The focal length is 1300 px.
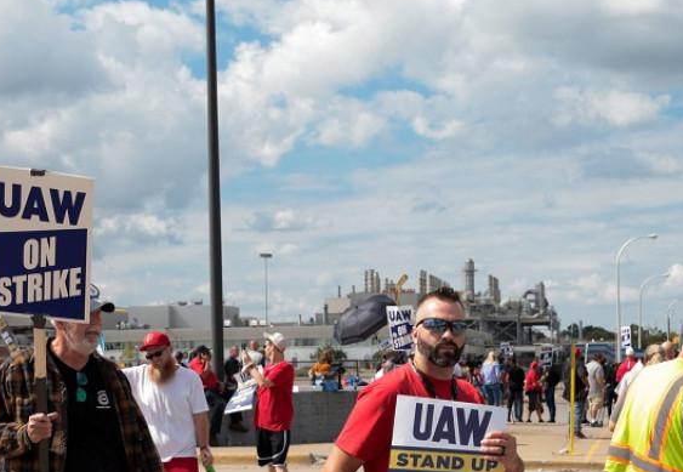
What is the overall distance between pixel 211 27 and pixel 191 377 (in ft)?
44.6

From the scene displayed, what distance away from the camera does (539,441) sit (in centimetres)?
2580

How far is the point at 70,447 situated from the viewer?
5.41 metres

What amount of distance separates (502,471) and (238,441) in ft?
64.9

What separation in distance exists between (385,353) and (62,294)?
20.4ft

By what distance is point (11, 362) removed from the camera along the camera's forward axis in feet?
18.2

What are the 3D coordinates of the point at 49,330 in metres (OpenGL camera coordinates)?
(-1.27, -0.41, -5.65)

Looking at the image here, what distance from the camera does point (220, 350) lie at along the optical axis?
21912mm

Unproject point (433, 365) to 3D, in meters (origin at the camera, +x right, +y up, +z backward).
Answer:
(0.32, -0.46, -4.55)

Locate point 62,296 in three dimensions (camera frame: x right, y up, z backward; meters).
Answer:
(-1.26, -0.28, -5.88)

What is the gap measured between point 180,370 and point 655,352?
431 cm

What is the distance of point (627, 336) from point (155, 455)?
71.9 ft

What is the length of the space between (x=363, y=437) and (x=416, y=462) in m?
0.20

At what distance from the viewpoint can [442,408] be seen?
449 centimetres

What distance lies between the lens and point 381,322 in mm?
31154

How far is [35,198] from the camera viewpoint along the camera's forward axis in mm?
5941

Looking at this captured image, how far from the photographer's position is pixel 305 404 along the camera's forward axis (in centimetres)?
2492

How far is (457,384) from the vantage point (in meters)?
4.65
